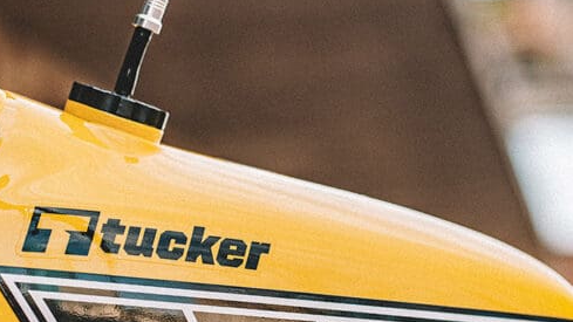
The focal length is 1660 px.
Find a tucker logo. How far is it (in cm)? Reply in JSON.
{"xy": [144, 240], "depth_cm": 84.9}
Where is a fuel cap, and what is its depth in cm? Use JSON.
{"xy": [130, 70], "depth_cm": 91.5}
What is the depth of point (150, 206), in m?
0.857
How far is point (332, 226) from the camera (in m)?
0.894
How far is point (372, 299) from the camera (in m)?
0.887
